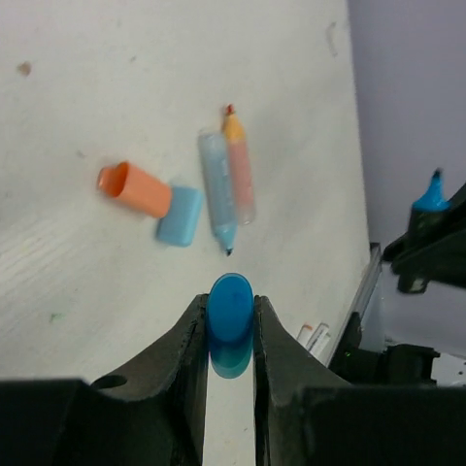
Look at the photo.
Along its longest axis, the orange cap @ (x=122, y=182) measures 0.045m.
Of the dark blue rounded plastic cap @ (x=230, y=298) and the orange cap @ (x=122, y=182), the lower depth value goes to the dark blue rounded plastic cap.
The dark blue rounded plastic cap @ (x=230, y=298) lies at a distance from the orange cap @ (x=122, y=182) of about 0.127m.
